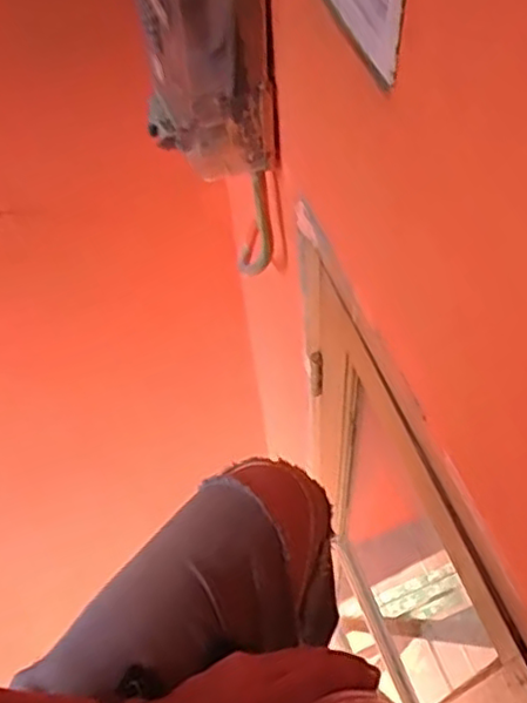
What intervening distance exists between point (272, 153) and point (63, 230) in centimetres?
41.2

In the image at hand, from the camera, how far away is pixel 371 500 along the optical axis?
97.49 inches

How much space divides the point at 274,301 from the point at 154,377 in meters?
0.246

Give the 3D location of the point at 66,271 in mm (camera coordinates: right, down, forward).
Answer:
(-262, -106, 1019)

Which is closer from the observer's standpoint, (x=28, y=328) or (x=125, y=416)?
(x=28, y=328)

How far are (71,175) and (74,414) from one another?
51.1 cm

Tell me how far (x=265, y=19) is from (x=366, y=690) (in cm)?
44.3

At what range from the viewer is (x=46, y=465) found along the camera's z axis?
4.205ft

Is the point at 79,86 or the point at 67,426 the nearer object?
the point at 79,86

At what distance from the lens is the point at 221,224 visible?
42.46 inches

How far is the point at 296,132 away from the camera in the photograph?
59.2cm

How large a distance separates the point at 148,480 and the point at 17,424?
301 millimetres

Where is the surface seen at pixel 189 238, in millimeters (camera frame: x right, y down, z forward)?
(-105, -162, 1083)

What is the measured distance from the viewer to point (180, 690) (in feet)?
1.456

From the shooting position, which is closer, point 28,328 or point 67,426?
point 28,328

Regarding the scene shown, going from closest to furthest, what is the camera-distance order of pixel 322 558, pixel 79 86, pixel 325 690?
pixel 325 690, pixel 322 558, pixel 79 86

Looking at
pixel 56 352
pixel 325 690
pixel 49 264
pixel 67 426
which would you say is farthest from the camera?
pixel 67 426

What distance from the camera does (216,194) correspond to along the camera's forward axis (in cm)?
101.3

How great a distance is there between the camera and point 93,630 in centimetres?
49.7

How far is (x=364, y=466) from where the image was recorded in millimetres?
2428

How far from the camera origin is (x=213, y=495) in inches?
21.23

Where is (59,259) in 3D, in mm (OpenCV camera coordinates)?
(-262, -118, 987)

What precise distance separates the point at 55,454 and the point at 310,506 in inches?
33.00
